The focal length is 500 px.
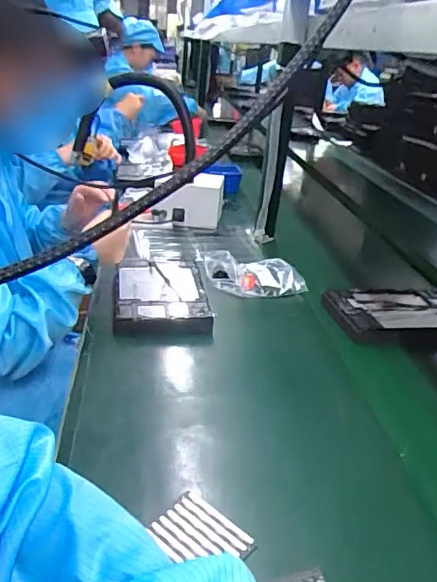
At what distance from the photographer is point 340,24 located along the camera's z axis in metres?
0.778

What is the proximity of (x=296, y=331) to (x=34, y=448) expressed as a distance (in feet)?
1.593

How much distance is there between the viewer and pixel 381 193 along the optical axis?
1.738 m

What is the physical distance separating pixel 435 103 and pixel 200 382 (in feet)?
5.030

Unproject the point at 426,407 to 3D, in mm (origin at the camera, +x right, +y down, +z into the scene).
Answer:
(267, 151, 646)

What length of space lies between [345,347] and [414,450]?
19.7 cm

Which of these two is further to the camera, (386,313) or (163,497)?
(386,313)

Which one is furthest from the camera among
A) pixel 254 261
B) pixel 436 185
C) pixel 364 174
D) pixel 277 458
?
pixel 364 174

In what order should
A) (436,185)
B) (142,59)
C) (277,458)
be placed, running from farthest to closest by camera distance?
(142,59), (436,185), (277,458)

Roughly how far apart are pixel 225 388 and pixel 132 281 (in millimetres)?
307

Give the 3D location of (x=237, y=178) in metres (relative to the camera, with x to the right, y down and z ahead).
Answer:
(0.055, -0.337, 1.548)

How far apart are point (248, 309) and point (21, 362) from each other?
371mm

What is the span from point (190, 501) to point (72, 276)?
1.342ft

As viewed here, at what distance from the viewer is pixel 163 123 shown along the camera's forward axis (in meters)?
2.512

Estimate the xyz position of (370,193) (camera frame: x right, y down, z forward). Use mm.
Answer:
(515, -328, 1764)

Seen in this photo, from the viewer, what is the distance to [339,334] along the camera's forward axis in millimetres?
778

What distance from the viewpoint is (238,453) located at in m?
0.565

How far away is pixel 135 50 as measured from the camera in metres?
2.491

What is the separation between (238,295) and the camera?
903 mm

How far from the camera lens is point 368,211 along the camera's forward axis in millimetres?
1647

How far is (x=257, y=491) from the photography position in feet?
1.680

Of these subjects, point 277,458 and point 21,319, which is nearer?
point 277,458

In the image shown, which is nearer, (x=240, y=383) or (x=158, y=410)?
(x=158, y=410)
